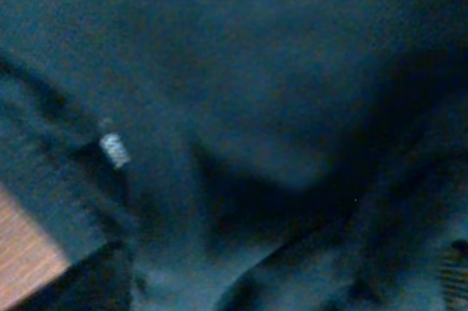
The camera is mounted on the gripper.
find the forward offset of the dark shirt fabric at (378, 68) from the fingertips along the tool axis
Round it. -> around 0.04 m
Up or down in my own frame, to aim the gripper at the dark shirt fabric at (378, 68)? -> up
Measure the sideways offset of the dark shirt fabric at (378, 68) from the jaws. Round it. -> right by 0.03 m
